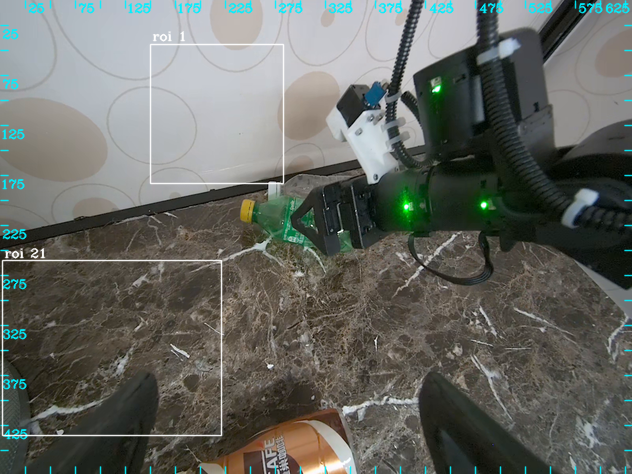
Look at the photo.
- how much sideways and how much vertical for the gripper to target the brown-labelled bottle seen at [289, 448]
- right: 0.3 centimeters and down: 15.9 centimeters
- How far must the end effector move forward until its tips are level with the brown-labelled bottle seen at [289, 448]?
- 6.3 centimeters
